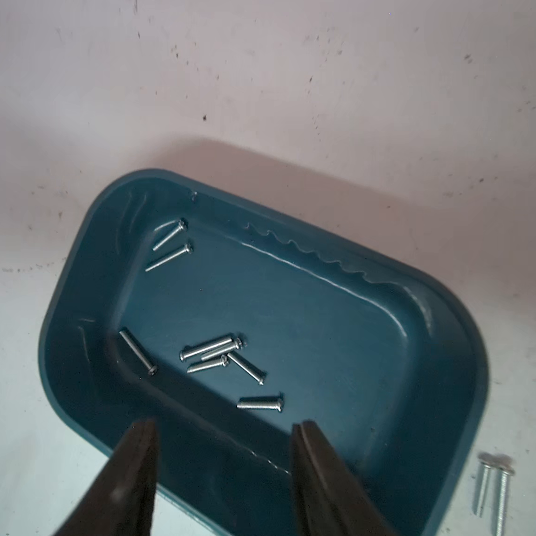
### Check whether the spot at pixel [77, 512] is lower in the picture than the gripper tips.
Yes.

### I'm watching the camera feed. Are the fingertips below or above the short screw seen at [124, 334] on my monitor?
Below.

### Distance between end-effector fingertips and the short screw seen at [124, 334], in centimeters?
Approx. 18.6 cm.

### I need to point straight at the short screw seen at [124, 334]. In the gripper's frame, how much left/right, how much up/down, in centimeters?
8.9 cm to the left / 7.8 cm down.

